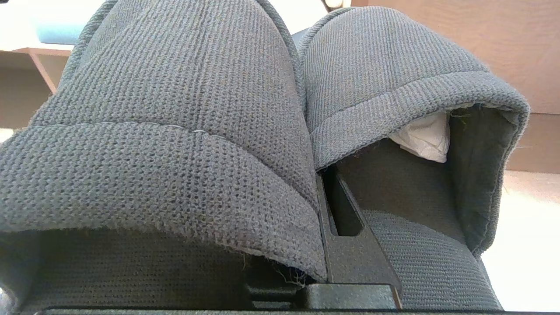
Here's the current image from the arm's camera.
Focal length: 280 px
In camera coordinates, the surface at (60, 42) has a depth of 0.736 meters.
